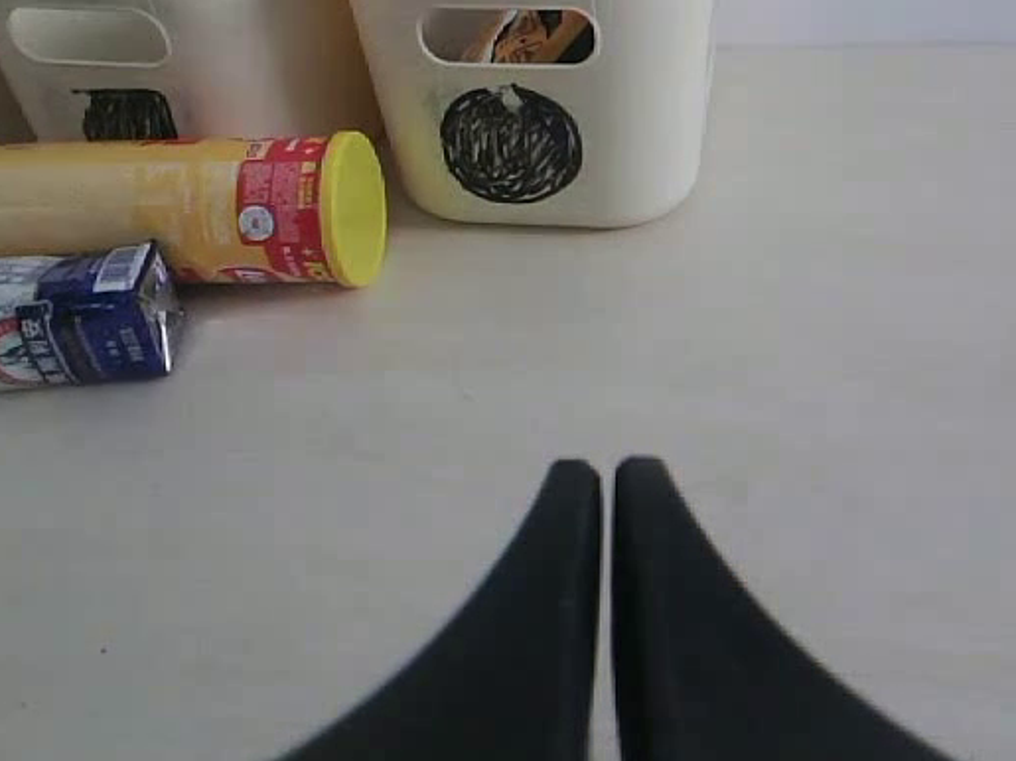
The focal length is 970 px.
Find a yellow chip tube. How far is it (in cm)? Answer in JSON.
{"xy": [190, 211], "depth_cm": 42.1}
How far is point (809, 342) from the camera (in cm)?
40.9
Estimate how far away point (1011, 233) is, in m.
0.468
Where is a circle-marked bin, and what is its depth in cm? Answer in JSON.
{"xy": [584, 131], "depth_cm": 44.7}
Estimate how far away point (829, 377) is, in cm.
39.2
